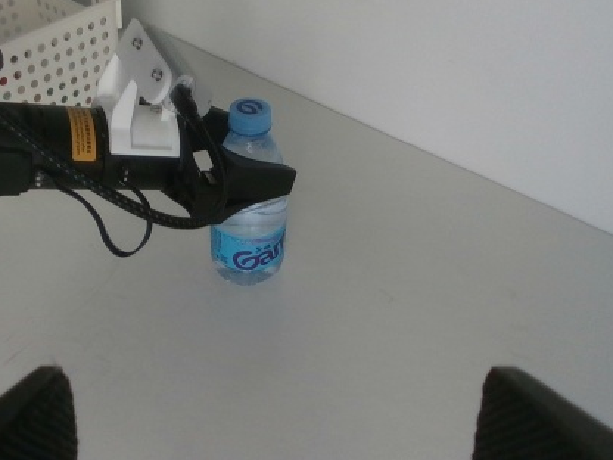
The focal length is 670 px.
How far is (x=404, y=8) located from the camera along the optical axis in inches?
26.52

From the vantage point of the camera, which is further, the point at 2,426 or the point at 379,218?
the point at 379,218

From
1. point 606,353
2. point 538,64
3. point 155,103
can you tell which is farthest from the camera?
point 538,64

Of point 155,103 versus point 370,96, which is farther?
point 370,96

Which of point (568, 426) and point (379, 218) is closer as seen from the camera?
point (568, 426)

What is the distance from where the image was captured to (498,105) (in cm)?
67.1

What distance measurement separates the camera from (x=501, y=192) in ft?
2.34

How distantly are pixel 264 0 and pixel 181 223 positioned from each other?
42.6 cm

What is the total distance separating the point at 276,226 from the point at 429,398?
0.18 m

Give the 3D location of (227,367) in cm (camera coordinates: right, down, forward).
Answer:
(-6.2, 10.9, 52.4)

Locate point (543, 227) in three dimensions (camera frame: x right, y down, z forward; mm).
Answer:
(228, -2, 675)

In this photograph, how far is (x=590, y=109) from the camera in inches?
24.34

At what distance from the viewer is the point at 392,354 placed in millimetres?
547

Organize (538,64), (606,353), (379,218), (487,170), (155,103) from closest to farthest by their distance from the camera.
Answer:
1. (155,103)
2. (606,353)
3. (538,64)
4. (379,218)
5. (487,170)

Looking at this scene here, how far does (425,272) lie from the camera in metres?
0.62

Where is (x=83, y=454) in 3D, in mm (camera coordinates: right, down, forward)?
(-157, 158, 459)

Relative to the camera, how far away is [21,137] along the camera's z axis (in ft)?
1.27

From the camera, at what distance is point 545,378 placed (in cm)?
54.2

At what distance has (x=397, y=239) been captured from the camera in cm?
64.9

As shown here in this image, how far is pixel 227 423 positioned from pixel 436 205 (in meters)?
0.33

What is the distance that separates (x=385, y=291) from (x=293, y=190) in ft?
0.51

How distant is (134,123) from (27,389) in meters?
0.35

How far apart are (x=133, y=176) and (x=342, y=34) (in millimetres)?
378
